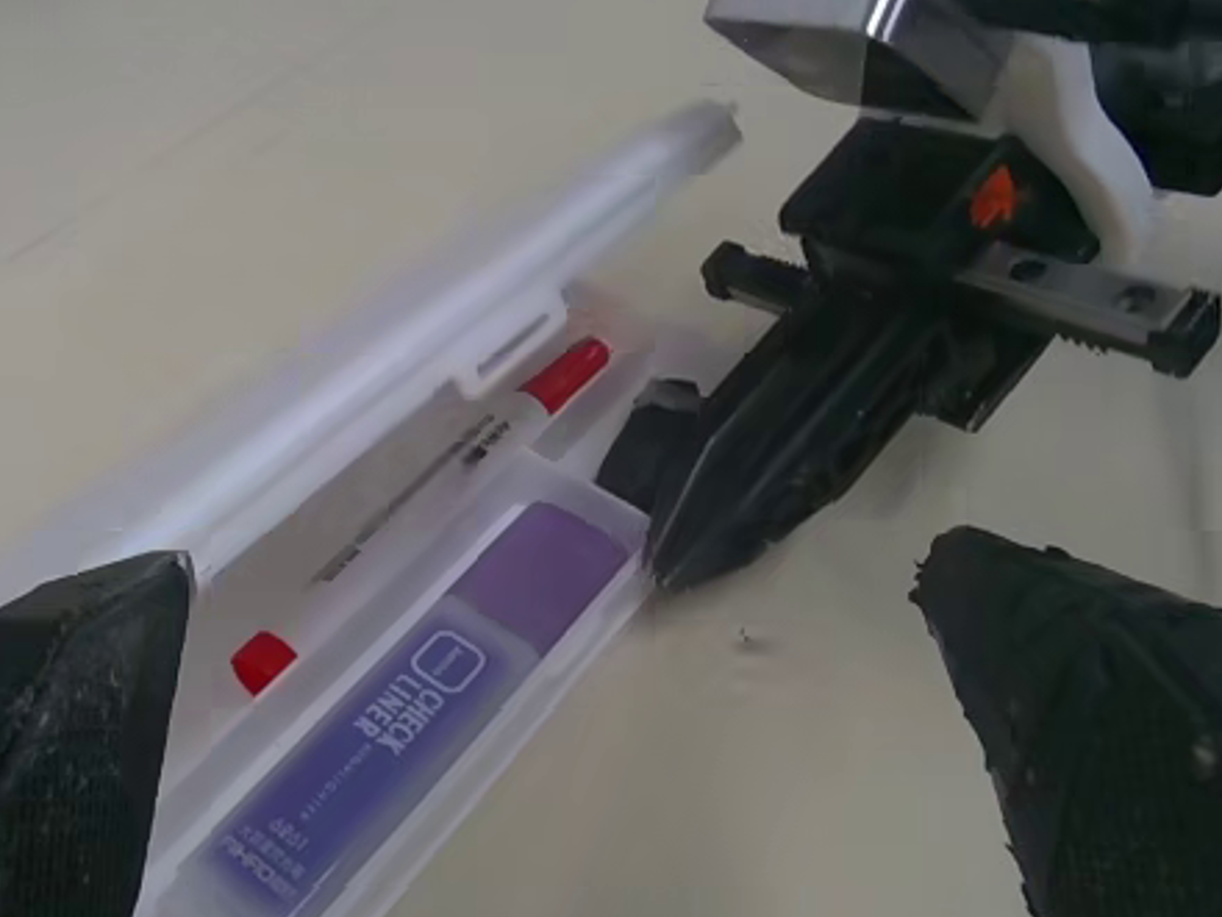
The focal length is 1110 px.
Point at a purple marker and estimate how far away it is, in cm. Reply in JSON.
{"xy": [245, 896], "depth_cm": 19.0}
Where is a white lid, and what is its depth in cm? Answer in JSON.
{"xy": [481, 304], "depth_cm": 20.5}
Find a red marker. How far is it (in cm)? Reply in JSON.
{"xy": [517, 418], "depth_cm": 27.5}
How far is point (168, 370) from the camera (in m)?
0.28
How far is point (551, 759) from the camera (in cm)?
21.6
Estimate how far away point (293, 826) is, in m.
0.20
